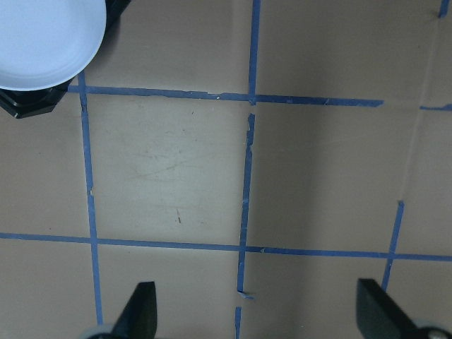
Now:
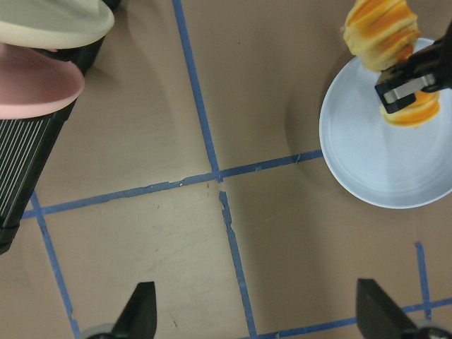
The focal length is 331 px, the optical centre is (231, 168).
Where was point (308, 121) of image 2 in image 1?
[345, 71]
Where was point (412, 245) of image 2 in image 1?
[395, 202]
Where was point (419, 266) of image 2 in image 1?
[396, 221]
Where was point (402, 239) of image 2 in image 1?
[390, 195]
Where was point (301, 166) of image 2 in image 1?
[326, 109]
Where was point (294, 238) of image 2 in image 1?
[301, 171]
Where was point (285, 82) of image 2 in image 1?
[337, 29]
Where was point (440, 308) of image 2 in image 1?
[401, 261]
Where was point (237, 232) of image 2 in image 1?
[255, 153]
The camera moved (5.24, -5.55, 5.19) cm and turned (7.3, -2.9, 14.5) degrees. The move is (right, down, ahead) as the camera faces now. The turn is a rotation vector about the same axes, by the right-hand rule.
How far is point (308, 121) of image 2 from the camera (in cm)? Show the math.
In image 1: (345, 71)
Lens distortion: small
Without the rotation = (345, 71) rotated by (-7.3, 2.9, -14.5) degrees = (337, 87)
Disparity in y = 87 - 121 = -34 px
Pixels from centre = 87 - 168 = -81 px
Depth = (focal length * move down - pixels from centre * move ahead) / disparity = (331 * (-5.55) - (-81) * 5.19) / (-34) = (-1837.05 - (-420.39)) / (-34) = -1416.66 / (-34) = 41.7 cm
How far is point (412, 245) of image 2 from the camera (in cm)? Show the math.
In image 1: (395, 202)
Lens distortion: small
Without the rotation = (395, 202) rotated by (-7.3, 2.9, -14.5) degrees = (428, 200)
Disparity in y = 200 - 245 = -45 px
Pixels from centre = 200 - 168 = 32 px
Depth = (focal length * move down - pixels from centre * move ahead) / disparity = (331 * (-5.55) - 32 * 5.19) / (-45) = (-1837.05 - 166.08) / (-45) = -2003.13 / (-45) = 44.5 cm
